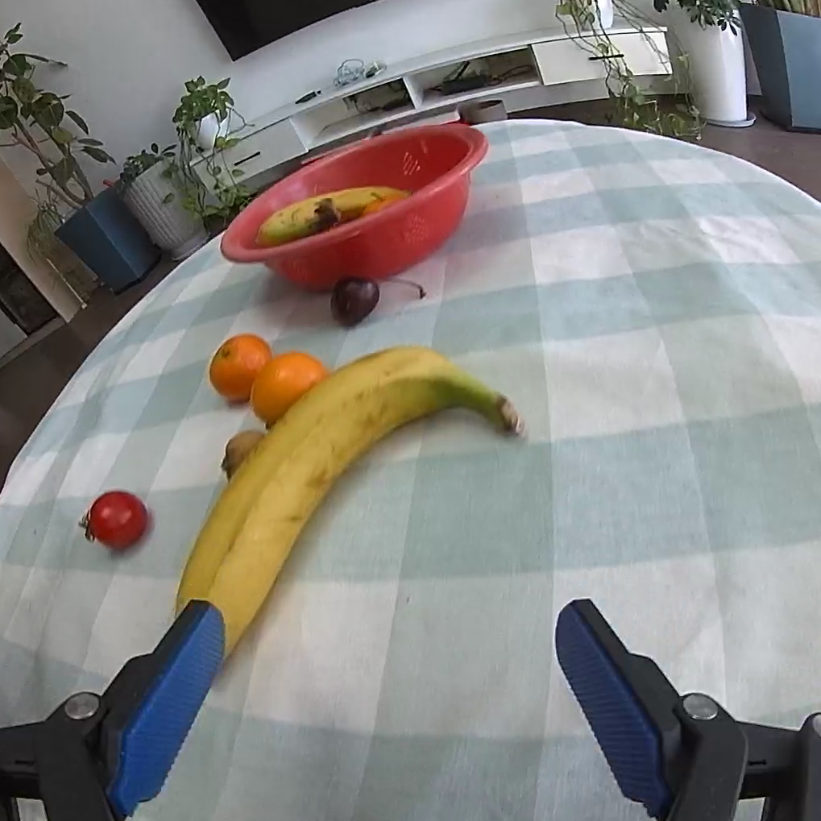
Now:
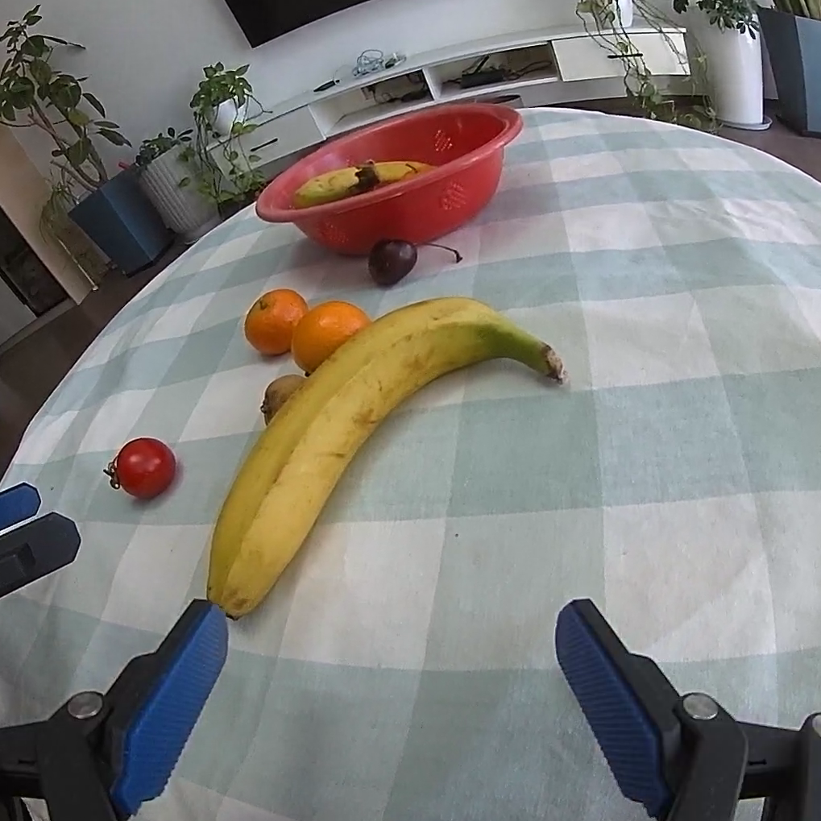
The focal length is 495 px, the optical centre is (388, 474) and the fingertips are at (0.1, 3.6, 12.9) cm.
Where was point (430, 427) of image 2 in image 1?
[386, 484]
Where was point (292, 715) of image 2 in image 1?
[256, 770]
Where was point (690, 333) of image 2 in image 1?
[655, 376]
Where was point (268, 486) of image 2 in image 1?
[225, 552]
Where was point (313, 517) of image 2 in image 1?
[271, 578]
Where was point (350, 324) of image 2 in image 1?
[307, 376]
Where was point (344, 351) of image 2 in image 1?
[295, 412]
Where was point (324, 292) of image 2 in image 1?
[289, 331]
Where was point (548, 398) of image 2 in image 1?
[504, 452]
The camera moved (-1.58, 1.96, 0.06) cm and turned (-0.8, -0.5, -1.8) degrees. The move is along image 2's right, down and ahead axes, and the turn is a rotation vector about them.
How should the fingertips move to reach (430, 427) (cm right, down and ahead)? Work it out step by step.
Same point in image 1: (386, 484)
Lens distortion: small
With the camera's turn undone = (386, 484) rotated by (0.8, 0.5, 1.8) degrees = (390, 477)
Parallax in y = 477 − 427 = 50 px
Pixels from centre = 477 − 474 = 3 px
Depth = (focal length × move down − pixels from centre × move ahead) ÷ parallax = (495 × 1.96 − 3 × 0.06) ÷ 50 = (970.2 − 0.18) ÷ 50 = 970.02 ÷ 50 = 19.4 cm
Right of the camera = (x − centre x) × depth ÷ focal length = (430 − 388) × 19.4 ÷ 495 = 1.6 cm
Down from the camera = (y − centre y) × depth ÷ focal length = (427 − 474) × 19.4 ÷ 495 = -1.8 cm
Offset = (right, down, depth) − fingertips = (1.6, -1.8, 19.4) − (0.1, 3.6, 12.9) = (1.5, -5.4, 6.5) cm
Between the fingers? no
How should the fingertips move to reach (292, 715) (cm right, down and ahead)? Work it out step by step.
Same point in image 1: (256, 770)
Lens distortion: too large to triangulate
Estimated depth ≈ 14.0 cm
Right of the camera ≈ -3.0 cm
Down from the camera ≈ 7.5 cm
Offset = (right, down, depth) − fingertips = (-3.0, 7.5, 14.0) − (0.1, 3.6, 12.9) = (-3.1, 3.9, 1.1) cm
Between the fingers? no
